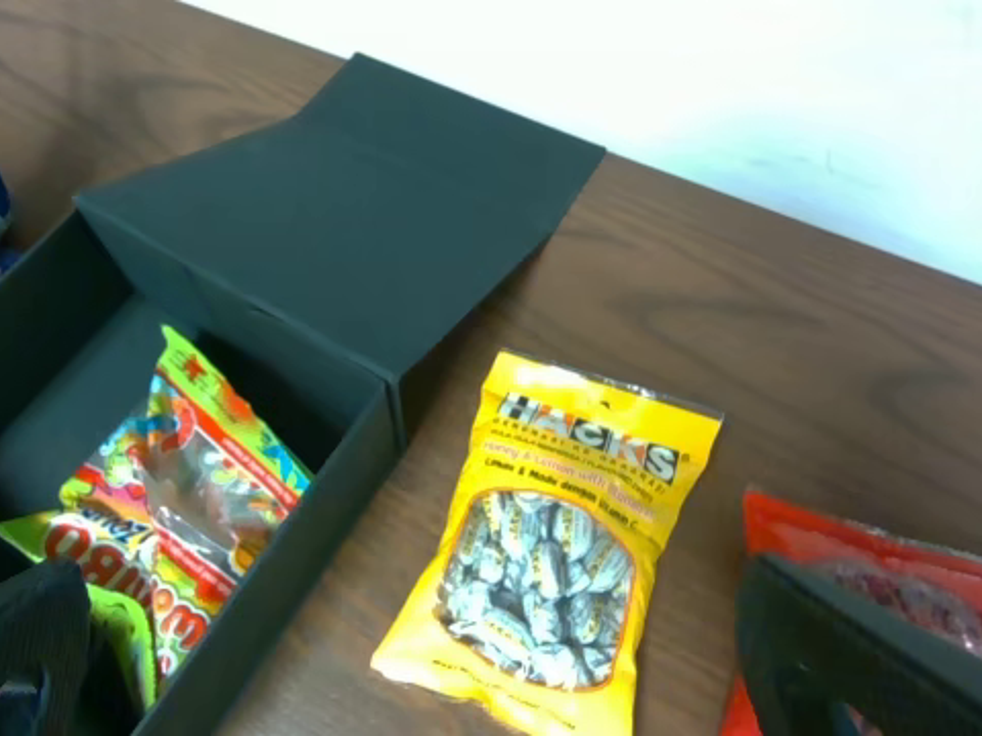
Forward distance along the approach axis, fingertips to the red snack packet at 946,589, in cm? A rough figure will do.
14 cm

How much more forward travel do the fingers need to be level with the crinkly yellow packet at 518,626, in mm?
140 mm

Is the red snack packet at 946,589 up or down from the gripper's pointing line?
down

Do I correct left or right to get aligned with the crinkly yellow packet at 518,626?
right

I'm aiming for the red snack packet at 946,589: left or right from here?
right

